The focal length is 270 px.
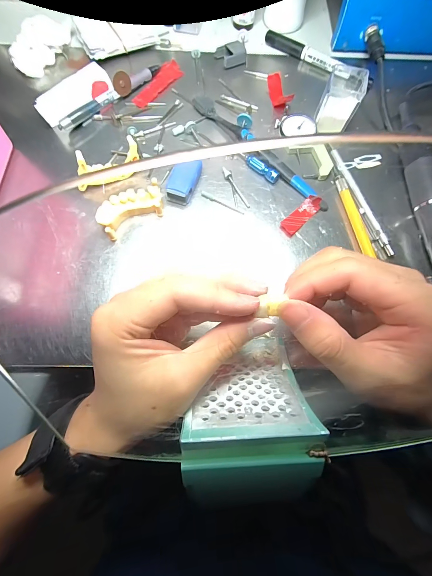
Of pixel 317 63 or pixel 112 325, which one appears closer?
pixel 112 325

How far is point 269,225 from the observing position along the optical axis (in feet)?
0.82

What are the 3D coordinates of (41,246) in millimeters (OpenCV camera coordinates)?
(-155, -37, 238)

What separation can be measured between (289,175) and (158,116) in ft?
0.51

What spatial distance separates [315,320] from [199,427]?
0.272 ft

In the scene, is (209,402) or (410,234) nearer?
(209,402)

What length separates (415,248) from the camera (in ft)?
0.84

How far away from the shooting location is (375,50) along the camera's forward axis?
0.982 ft

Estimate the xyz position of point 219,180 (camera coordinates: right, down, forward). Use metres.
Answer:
(0.003, -0.106, 0.265)

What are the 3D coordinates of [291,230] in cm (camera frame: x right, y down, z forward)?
(7.0, -5.3, 24.7)

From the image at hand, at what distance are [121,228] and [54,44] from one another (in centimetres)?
26.0

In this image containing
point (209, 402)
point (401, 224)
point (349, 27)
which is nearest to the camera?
point (209, 402)

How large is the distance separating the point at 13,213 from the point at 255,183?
0.23m

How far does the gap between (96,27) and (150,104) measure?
0.364ft

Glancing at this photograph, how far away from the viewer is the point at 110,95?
286 mm

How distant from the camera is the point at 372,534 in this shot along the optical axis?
27.8 cm

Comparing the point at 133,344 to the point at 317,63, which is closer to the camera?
the point at 133,344

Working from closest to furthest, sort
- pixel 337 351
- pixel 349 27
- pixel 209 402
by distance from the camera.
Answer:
pixel 337 351
pixel 209 402
pixel 349 27

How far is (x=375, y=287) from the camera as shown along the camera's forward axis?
0.14 metres

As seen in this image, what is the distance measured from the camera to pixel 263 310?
0.15m

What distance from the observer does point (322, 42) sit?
33.9 centimetres

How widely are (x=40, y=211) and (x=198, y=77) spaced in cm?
23.4

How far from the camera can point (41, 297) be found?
22.5 cm
